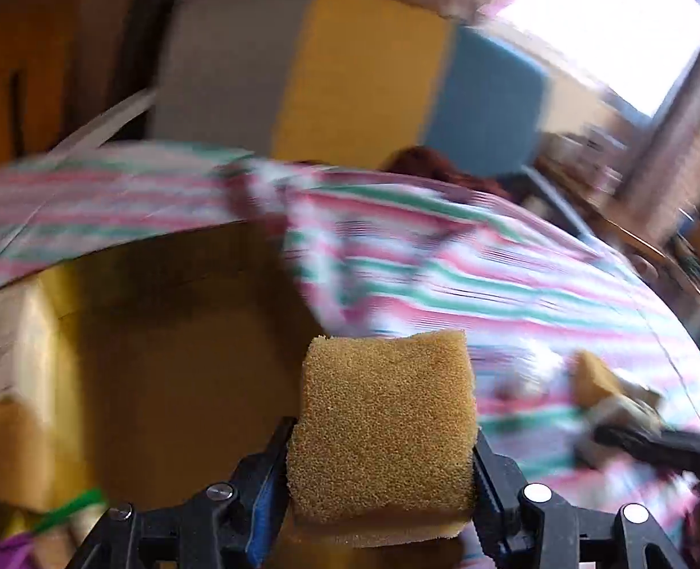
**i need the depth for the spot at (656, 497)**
21.1 centimeters

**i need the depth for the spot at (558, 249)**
57.1 centimeters

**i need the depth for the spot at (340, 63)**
78.1 centimeters

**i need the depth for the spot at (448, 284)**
36.7 centimeters

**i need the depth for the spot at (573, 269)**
52.1 centimeters

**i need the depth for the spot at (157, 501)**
15.1 centimeters

